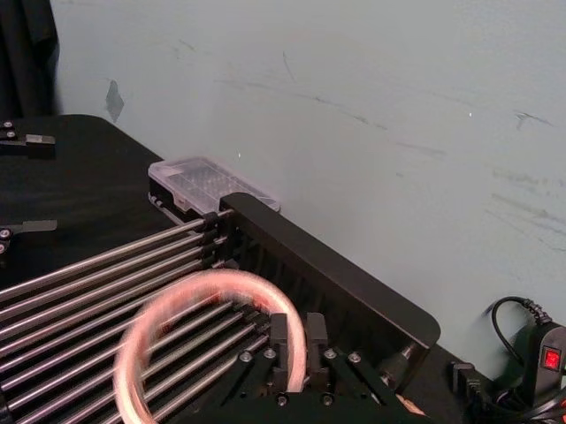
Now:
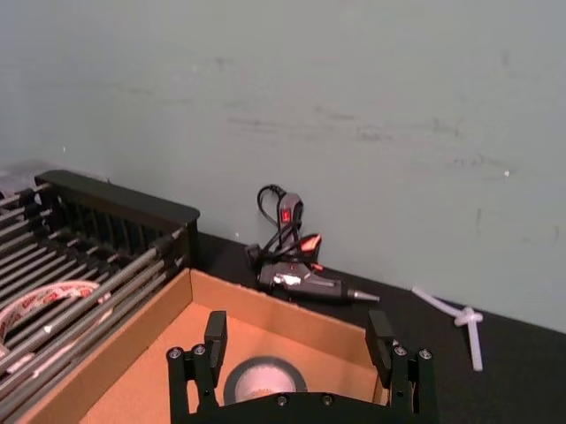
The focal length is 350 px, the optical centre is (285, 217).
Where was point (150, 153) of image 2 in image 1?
[349, 196]
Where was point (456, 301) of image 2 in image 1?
out of view
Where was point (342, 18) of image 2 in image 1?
out of view
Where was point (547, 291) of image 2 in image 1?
out of view
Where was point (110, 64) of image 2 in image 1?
[338, 82]
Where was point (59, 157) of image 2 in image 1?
[230, 162]
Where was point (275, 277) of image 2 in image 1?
out of view
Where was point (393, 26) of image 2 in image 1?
out of view
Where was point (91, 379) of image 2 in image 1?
out of view
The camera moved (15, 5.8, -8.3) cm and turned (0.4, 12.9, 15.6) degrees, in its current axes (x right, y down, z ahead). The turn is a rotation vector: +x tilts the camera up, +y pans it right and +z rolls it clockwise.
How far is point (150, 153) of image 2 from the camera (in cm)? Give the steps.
Same point in image 1: (349, 196)
Lens distortion: small
Without the rotation = (349, 196) rotated by (-0.4, -12.9, -15.6) degrees = (263, 193)
Shift in x = 263 - 150 = 113 px
Pixels from centre = 263 - 285 = -22 px
Depth = (focal length * move right - pixels from centre * move ahead) / shift = (350 * 15 - (-22) * (-8.3)) / 113 = (5250 - 182.6) / 113 = 5067.4 / 113 = 44.8 cm
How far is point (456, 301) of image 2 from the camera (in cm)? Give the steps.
Same point in image 1: out of view, so can't triangulate
Depth by eye ~ 36.7 cm
